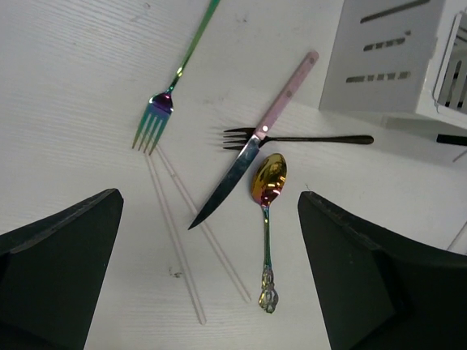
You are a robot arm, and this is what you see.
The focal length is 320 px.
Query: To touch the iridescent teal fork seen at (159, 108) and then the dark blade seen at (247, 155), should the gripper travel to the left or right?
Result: right
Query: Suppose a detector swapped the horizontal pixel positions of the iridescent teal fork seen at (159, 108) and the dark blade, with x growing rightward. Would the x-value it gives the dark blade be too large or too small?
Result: too small
